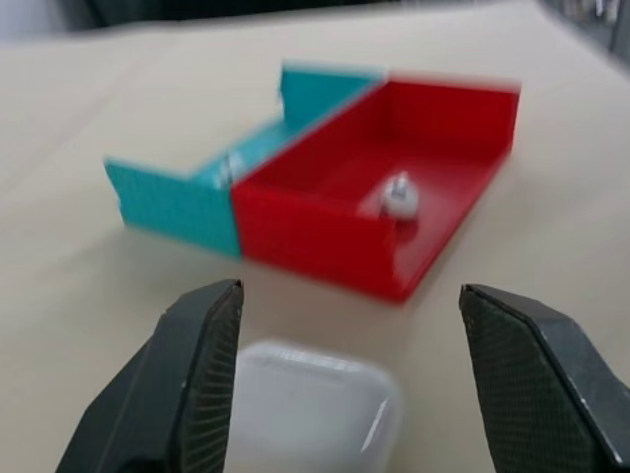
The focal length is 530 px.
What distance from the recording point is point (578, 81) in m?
0.421

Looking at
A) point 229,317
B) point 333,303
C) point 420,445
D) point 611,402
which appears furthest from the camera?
point 333,303

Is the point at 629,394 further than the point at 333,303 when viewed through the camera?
No

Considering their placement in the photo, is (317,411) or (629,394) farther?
(317,411)

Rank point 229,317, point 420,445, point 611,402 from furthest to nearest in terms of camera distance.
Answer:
1. point 420,445
2. point 229,317
3. point 611,402

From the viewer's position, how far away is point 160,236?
0.270 meters

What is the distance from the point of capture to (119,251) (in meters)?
0.263

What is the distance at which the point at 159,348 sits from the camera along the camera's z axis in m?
0.071

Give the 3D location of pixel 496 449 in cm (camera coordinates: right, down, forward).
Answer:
(2.9, 3.4, 8.4)

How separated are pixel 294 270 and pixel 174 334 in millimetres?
154

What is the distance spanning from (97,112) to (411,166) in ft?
0.971

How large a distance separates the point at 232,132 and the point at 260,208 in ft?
0.622

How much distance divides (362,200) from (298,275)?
65mm

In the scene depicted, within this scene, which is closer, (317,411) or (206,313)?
(206,313)

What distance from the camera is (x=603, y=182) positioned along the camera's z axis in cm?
28.1

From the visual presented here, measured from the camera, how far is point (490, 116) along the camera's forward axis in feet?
0.980

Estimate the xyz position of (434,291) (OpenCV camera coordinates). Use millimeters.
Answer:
(47, 22, 209)

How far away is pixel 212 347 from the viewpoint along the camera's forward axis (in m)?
0.075

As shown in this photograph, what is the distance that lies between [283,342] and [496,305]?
4.49 inches

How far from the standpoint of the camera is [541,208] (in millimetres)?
261

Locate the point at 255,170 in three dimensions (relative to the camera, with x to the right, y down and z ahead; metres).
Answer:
(-0.028, -0.030, 0.245)

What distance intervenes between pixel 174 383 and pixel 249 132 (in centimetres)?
33.6

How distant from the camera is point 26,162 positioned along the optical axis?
14.98 inches
